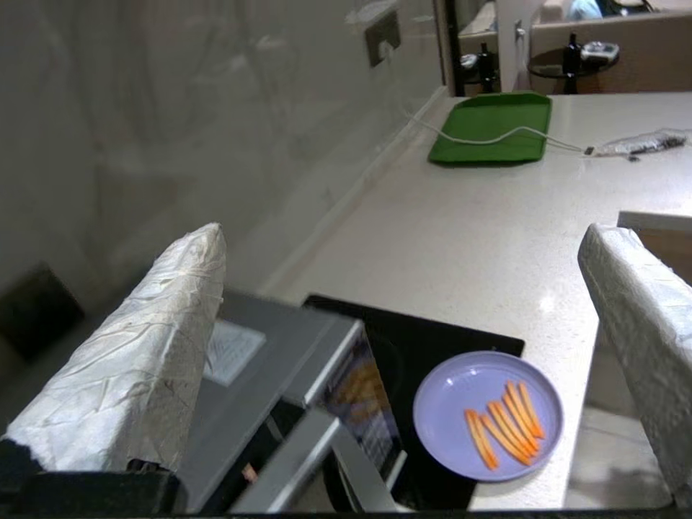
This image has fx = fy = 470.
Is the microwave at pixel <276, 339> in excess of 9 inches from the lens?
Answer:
yes
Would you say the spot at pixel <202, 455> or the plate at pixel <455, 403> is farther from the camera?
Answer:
the plate at pixel <455, 403>
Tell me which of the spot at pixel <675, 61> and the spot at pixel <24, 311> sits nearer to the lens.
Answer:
the spot at pixel <24, 311>
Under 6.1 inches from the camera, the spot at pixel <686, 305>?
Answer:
yes
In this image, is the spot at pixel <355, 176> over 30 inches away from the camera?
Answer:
yes
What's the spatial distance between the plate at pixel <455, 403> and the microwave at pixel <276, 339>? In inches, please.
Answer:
12.5 inches
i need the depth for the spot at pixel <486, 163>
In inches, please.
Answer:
47.4 inches
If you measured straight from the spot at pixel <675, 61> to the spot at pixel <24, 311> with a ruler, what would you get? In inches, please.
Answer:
87.1 inches
